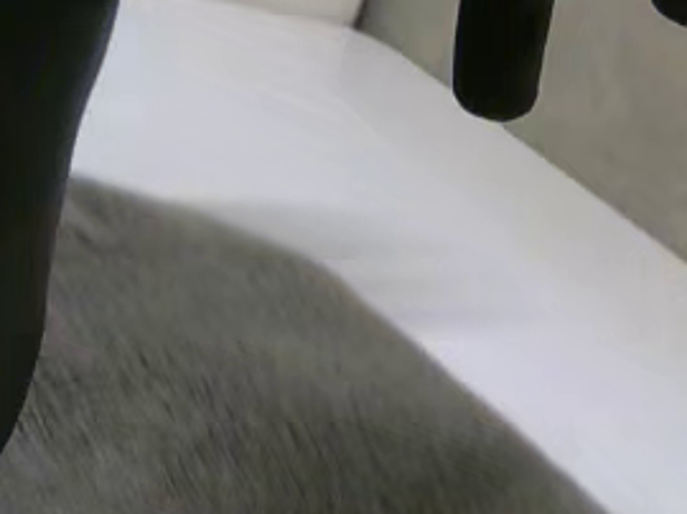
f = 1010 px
I need to know which is nearer the camera, the surface at (230, 171) or the surface at (604, 171).
The surface at (230, 171)

I'd like the distance from the camera to the surface at (662, 80).
About 27.6 inches

Checking: how far is the surface at (619, 67) from my camera right now?
About 28.7 inches

What is the distance between the surface at (619, 67) and the surface at (599, 243), measured point to point?
About 5.9 inches

